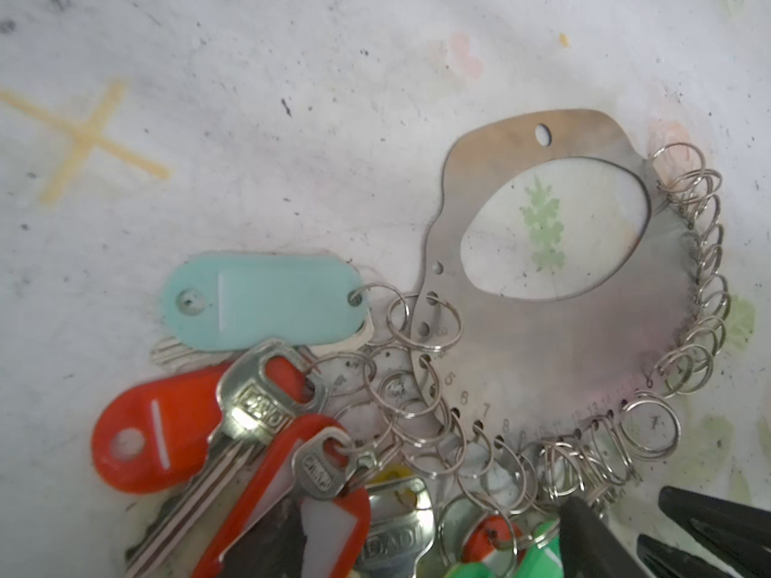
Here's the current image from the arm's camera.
left/right shift for the yellow cross @ 82,141:
Left: 7.8 centimeters
fingers to the yellow cross @ 82,141 forward along the gripper's axis:
3.6 centimeters
jaw tip to the tagged keys @ 331,547 distance:
2.4 centimeters
